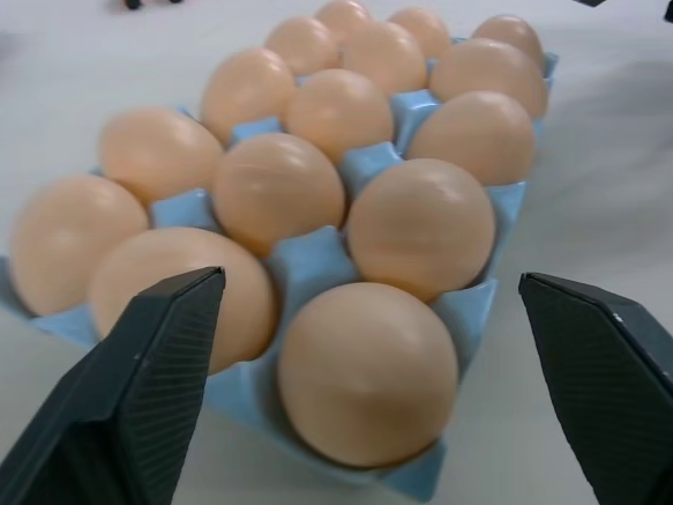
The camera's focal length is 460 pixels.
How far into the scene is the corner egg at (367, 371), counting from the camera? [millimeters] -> Approximately 94 mm.
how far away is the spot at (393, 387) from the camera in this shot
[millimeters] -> Approximately 93 mm.
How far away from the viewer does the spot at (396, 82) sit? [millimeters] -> Approximately 195 mm.
